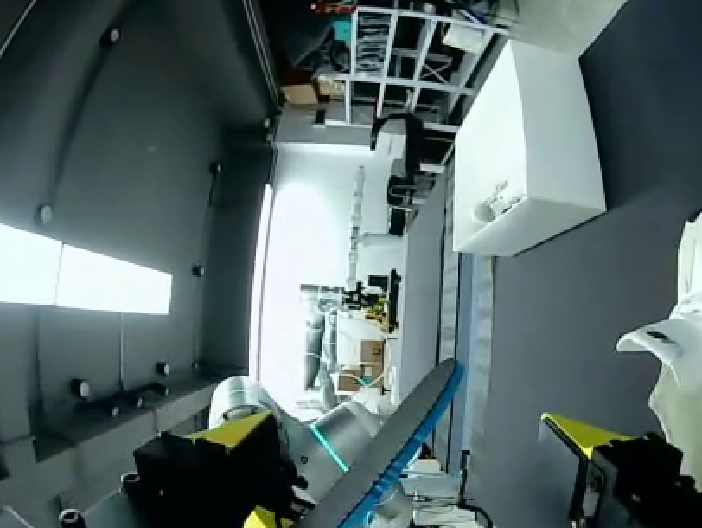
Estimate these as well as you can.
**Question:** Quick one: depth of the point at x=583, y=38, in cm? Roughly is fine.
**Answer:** Roughly 151 cm from the viewpoint.

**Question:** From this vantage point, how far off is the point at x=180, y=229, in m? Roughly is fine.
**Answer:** I'd estimate 4.24 m.

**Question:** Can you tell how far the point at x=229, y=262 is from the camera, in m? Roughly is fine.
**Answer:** It's 4.97 m away.

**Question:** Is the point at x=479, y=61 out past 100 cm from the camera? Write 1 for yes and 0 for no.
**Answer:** 1

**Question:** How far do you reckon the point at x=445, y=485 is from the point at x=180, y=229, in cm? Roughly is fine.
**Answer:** Estimated: 403 cm.

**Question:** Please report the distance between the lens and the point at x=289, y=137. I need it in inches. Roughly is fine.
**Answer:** Around 204 in.

